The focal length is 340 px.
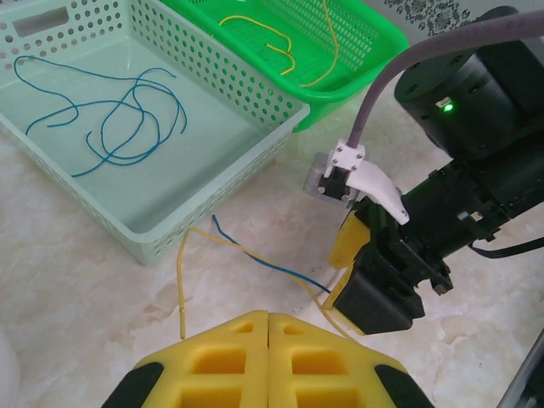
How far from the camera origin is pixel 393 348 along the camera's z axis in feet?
1.12

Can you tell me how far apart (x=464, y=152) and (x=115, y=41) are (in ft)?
1.65

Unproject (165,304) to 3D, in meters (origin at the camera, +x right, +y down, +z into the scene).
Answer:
(-0.096, 0.093, 0.318)

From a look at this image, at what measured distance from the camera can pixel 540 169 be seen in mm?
193

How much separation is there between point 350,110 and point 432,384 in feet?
1.28

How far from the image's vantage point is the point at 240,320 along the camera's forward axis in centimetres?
8.4

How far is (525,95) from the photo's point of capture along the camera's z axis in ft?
0.57

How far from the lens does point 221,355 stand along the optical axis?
7.2cm

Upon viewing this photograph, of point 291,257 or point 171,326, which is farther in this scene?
point 291,257

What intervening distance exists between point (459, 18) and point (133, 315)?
0.71m

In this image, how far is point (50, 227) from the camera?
13.17 inches

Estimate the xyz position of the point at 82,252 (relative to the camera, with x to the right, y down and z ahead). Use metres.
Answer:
(-0.182, 0.045, 0.328)

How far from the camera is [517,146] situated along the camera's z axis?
0.20m

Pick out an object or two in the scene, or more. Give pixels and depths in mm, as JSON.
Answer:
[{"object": "pale mint perforated plastic basket", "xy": [212, 183], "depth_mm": 303}]

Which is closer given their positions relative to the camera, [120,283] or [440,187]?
[440,187]

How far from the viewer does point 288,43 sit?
586mm

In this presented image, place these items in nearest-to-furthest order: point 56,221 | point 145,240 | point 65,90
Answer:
1. point 145,240
2. point 56,221
3. point 65,90

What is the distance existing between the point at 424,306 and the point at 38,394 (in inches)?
14.82
